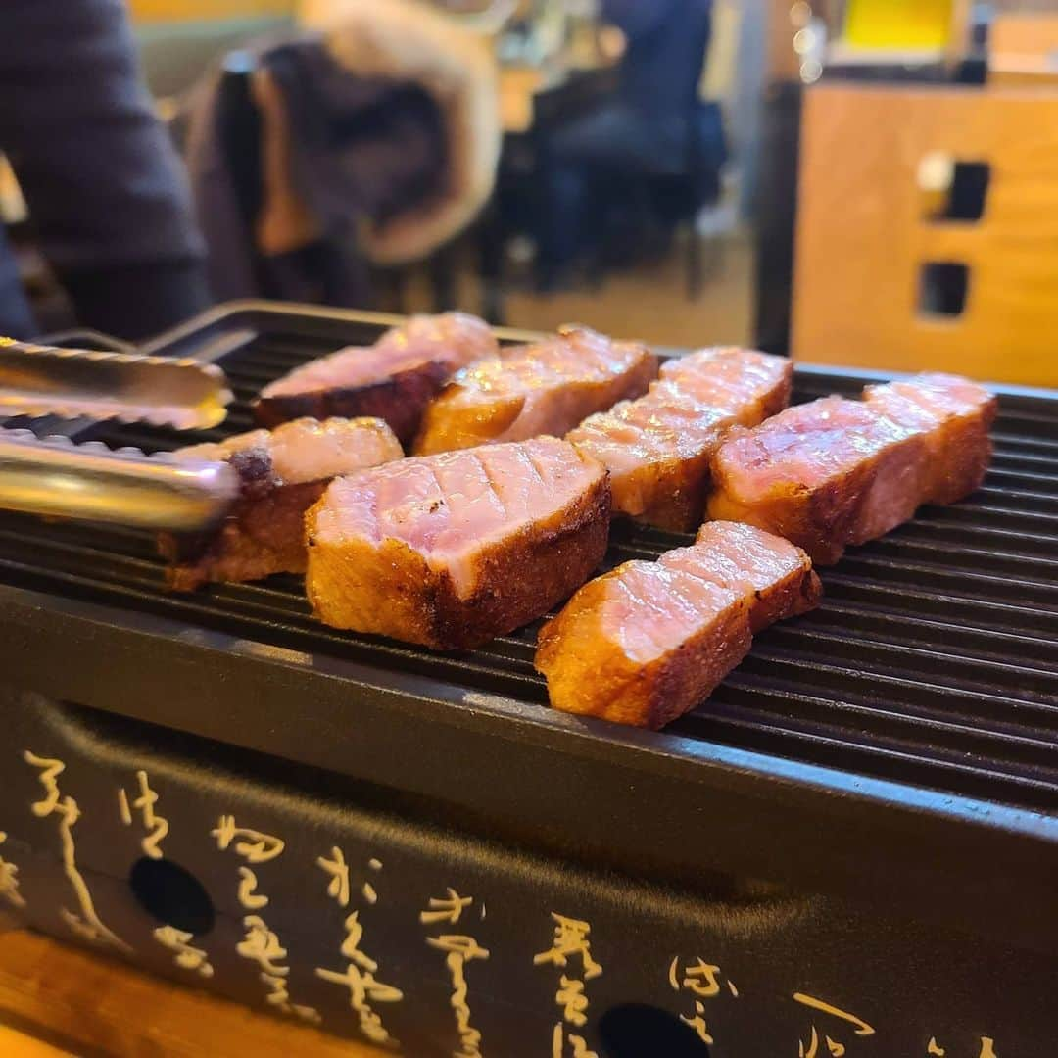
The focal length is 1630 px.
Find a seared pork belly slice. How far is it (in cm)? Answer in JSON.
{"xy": [458, 541], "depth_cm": 27.9}
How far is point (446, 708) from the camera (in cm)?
25.5
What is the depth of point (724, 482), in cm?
30.0
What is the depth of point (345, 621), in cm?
28.3
